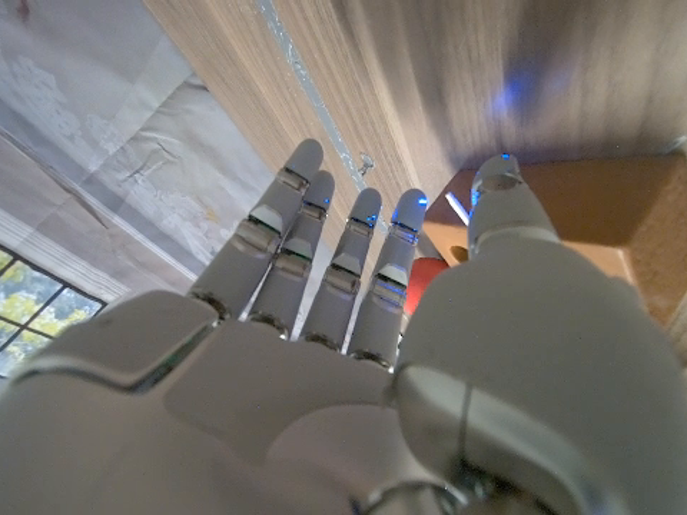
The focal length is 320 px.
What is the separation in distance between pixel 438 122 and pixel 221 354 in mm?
159

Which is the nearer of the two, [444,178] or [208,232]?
[444,178]

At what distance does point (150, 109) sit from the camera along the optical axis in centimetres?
39.5

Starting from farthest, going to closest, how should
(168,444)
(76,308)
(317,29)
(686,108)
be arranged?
(76,308), (317,29), (686,108), (168,444)

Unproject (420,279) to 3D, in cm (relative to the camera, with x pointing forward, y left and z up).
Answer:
(28.1, -6.7, -1.8)

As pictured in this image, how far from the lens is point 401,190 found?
0.864 ft

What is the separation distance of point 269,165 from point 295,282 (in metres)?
0.420

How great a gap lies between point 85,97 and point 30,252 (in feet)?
0.579

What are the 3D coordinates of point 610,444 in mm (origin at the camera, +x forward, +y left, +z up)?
(43, -36, -23)

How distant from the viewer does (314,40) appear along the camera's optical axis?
19.7 centimetres

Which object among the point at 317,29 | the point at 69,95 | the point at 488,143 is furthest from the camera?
the point at 69,95

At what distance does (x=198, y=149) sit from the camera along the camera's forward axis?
0.448m

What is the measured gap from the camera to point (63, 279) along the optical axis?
1.281ft

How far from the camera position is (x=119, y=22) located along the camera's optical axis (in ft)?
1.142

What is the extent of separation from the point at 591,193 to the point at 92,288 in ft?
1.709

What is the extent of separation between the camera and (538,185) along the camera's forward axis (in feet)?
0.463

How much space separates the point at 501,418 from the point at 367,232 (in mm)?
102

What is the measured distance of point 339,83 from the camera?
0.211 meters

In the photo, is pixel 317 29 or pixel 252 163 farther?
pixel 252 163

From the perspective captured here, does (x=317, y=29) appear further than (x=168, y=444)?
Yes

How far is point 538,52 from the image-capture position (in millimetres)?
116

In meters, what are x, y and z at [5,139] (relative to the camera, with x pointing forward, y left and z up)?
(0.321, 0.346, 0.111)

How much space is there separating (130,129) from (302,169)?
37.3cm
